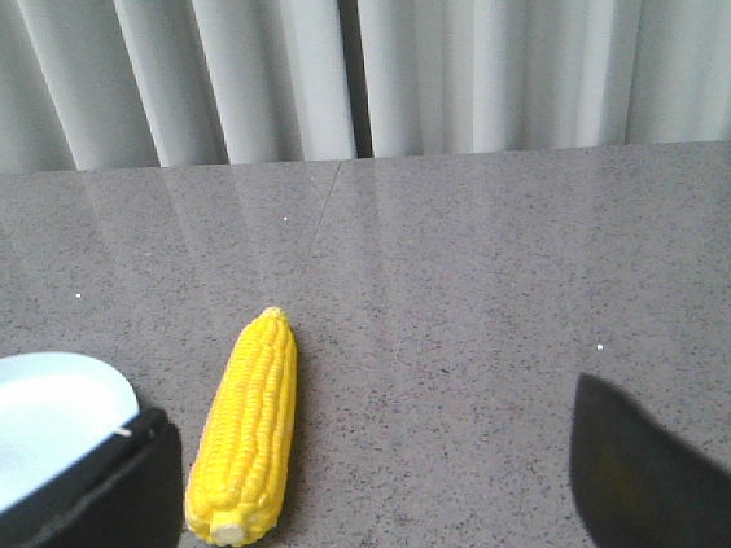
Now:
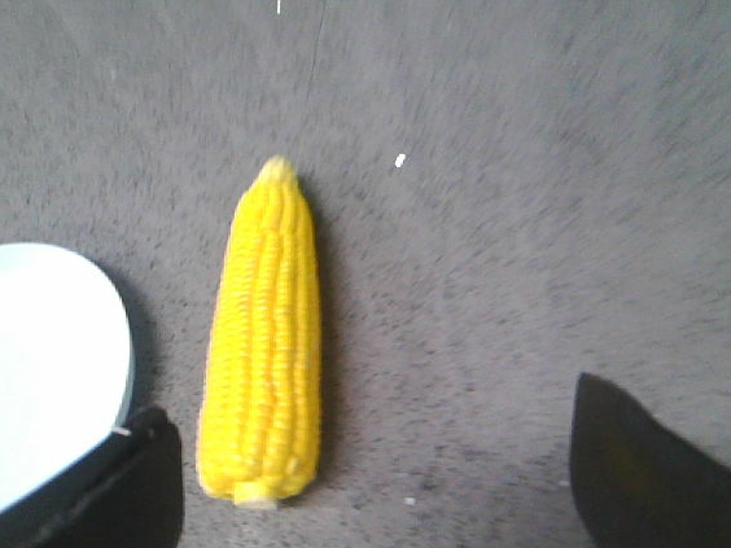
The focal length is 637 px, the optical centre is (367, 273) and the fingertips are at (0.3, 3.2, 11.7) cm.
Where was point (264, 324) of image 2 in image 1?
[254, 400]
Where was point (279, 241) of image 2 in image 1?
[272, 352]
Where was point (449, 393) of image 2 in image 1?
[390, 478]
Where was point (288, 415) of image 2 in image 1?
[265, 462]
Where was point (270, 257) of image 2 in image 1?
[264, 360]
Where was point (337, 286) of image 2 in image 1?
[309, 402]
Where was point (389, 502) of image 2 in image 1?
out of view
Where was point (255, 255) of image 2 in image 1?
[253, 358]
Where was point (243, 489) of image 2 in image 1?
[220, 517]
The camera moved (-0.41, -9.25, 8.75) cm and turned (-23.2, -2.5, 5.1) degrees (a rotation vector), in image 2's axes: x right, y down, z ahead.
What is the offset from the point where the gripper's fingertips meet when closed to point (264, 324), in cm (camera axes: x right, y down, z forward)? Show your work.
In image 1: (254, 400)
Lens distortion: small
With the camera's turn undone = (254, 400) rotated by (23.2, 2.5, -5.1) degrees = (283, 147)
Parallax in y = 147 − 324 = -177 px
Pixels from centre = 147 − 273 = -126 px
Depth = (focal length × move down − pixels from centre × move ahead) / parallax = (637 × (-9.25) − (-126) × 8.75) / (-177) = (-5892.25 − (-1102.5)) / (-177) = -4789.75 / (-177) = 27.1 cm
Right of the camera = (x − centre x) × depth / focal length = (264 − 367) × 27.1 / 637 = -4.4 cm
Down from the camera = (y − centre y) × depth / focal length = (324 − 273) × 27.1 / 637 = 2.2 cm
From the fingertips = (right, down, depth) − fingertips = (-4.4, 2.2, 27.1) − (0.3, 3.2, 11.7) = (-4.7, -1.0, 15.4) cm
If I closed now, would that point be between the fingertips? no
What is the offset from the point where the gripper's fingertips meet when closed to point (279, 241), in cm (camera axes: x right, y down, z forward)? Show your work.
In image 1: (272, 352)
Lens distortion: small
With the camera's turn undone = (272, 352) rotated by (23.2, 2.5, -5.1) degrees = (294, 97)
Parallax in y = 97 − 241 = -144 px
Pixels from centre = 97 − 273 = -176 px
Depth = (focal length × move down − pixels from centre × move ahead) / parallax = (637 × (-9.25) − (-176) × 8.75) / (-144) = (-5892.25 − (-1540)) / (-144) = -4352.25 / (-144) = 30.2 cm
Right of the camera = (x − centre x) × depth / focal length = (279 − 367) × 30.2 / 637 = -4.2 cm
Down from the camera = (y − centre y) × depth / focal length = (241 − 273) × 30.2 / 637 = -1.5 cm
From the fingertips = (right, down, depth) − fingertips = (-4.2, -1.5, 30.2) − (0.3, 3.2, 11.7) = (-4.5, -4.7, 18.5) cm
If I closed now, would that point be between the fingertips? no
